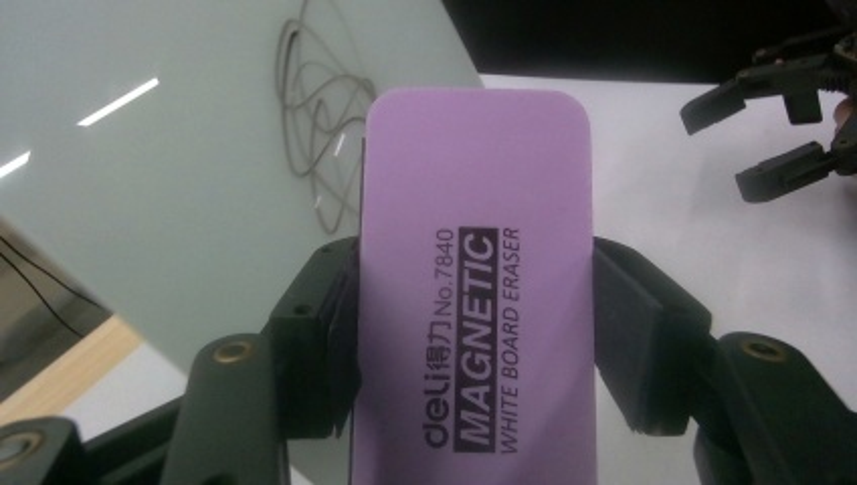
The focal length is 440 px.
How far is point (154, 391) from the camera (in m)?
0.343
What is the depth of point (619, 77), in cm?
54.5
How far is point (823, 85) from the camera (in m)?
0.273
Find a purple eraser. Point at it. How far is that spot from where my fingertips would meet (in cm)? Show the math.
Where the fingertips would meet: at (466, 271), depth ≈ 11.4 cm
Purple eraser: at (473, 409), depth ≈ 7.8 cm
Ahead = object depth − fingertip depth = 7.8 − 11.4 = -3.6 cm
Right of the fingertips ≈ -0.2 cm
Down from the fingertips ≈ 2.2 cm
Total distance = √(ahead² + right² + down²) = √((-3.6)² + (-0.2)² + 2.2²) = 4.2 cm
